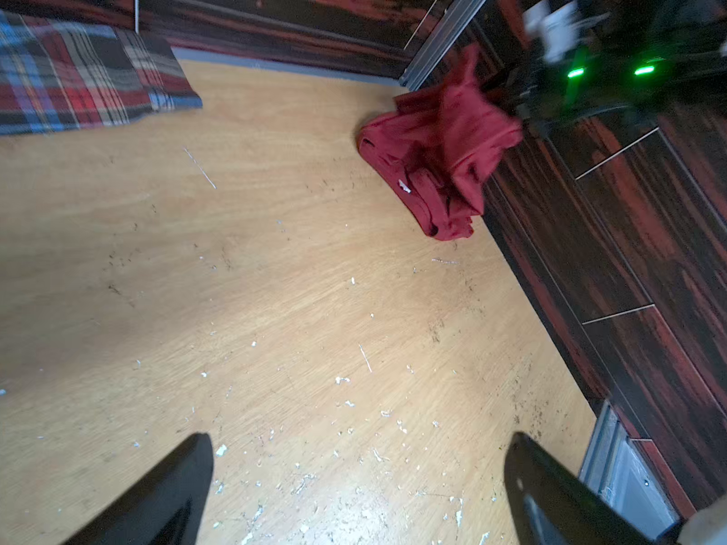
Input: Which sits closer to the camera, the surface at (366, 473) or the surface at (491, 291), in this frame?
1) the surface at (491, 291)
2) the surface at (366, 473)
Output: 2
Input: What is the direct line distance between the surface at (491, 291) and the surface at (366, 473)?
1) 54.3 cm
2) 18.3 cm
3) 37.8 cm
4) 26.3 cm
Output: 3
Input: Guess how far the surface at (208, 21) is from the lens.
1) 11.7 cm
2) 25.3 cm
3) 17.2 cm
4) 37.2 cm
Output: 4
Input: Distance between the surface at (208, 21) and the surface at (477, 295) please
1) 37.1 cm
2) 76.4 cm
3) 53.2 cm
Output: 3
